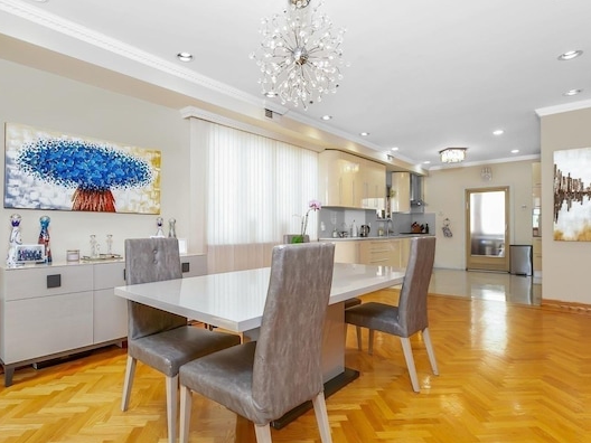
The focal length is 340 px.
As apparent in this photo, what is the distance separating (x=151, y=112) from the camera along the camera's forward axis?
3600mm

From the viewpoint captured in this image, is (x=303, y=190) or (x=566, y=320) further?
(x=303, y=190)

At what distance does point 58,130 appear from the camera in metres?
2.88

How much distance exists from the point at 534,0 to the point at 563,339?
291 cm

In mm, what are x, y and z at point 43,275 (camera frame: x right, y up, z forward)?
(-1854, -399, 2388)

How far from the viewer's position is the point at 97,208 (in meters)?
3.14

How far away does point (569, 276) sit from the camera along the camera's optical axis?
4.51 m

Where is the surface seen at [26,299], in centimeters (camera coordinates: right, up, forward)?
(-191, -55, 230)

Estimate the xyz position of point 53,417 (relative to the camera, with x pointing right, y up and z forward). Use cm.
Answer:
(-139, -112, 185)

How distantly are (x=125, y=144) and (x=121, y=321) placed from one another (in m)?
1.73

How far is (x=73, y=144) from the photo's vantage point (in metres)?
2.96

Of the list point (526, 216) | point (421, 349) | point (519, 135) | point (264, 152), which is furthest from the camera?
point (526, 216)

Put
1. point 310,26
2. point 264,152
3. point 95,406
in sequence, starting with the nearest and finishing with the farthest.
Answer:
point 95,406 → point 310,26 → point 264,152

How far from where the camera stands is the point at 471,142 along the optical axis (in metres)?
6.47

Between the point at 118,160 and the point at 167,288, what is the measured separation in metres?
2.04

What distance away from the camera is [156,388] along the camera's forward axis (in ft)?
7.33

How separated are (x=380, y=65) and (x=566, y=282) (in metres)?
3.64

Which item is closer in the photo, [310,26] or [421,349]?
[310,26]

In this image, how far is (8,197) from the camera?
2601mm

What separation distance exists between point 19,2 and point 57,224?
5.46 feet

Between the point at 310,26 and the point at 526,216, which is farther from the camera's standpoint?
the point at 526,216

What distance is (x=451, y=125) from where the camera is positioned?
5.40 metres

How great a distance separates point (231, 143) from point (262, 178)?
2.24 feet
